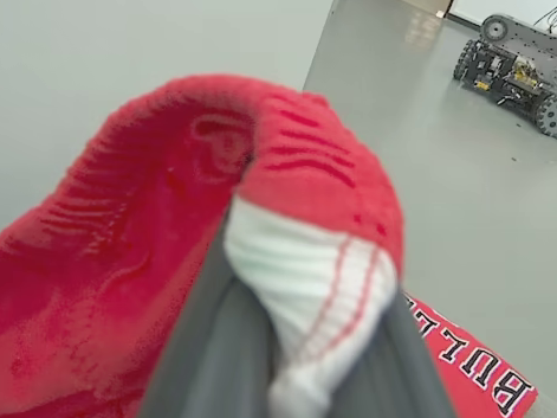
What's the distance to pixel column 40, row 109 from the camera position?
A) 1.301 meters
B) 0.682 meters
B)

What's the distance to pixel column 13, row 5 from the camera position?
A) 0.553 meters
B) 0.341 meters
A)

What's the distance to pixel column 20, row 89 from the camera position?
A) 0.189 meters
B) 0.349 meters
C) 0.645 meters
C)

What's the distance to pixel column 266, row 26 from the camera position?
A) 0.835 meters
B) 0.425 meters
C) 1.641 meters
A)

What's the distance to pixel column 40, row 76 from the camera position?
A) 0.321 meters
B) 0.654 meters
B)

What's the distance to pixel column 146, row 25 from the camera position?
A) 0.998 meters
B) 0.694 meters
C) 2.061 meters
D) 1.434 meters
B)

